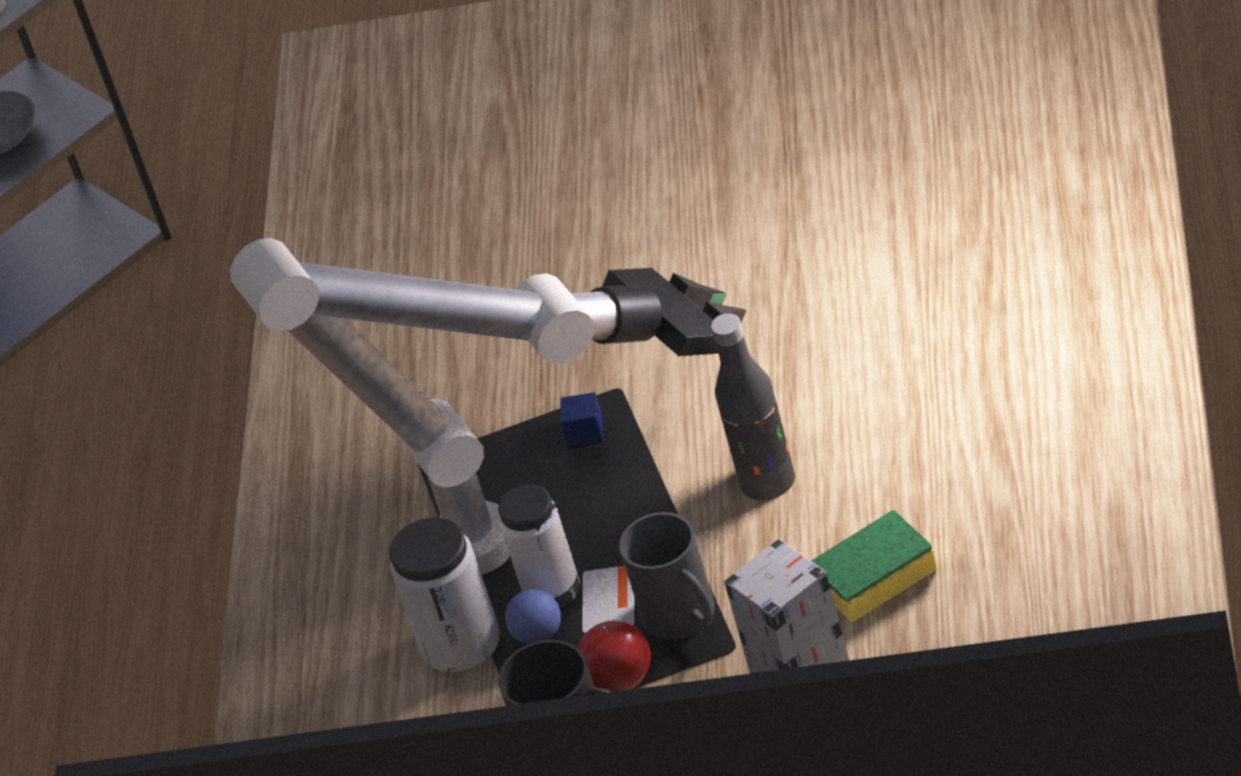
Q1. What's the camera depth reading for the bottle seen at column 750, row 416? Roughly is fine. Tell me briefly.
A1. The camera is 4.6 m from the bottle seen at column 750, row 416.

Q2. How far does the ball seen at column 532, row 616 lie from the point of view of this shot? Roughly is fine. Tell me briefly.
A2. Somewhere near 4.6 m.

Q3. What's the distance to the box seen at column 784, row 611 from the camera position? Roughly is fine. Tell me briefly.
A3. It's roughly 4.3 m from the lens.

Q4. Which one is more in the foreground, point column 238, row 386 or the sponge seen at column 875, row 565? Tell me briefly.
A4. Looks like the sponge seen at column 875, row 565.

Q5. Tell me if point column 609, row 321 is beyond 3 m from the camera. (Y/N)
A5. Y.

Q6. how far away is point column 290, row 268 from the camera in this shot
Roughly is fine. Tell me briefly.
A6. Looks like 4.4 m.

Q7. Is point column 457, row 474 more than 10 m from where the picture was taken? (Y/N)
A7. N.

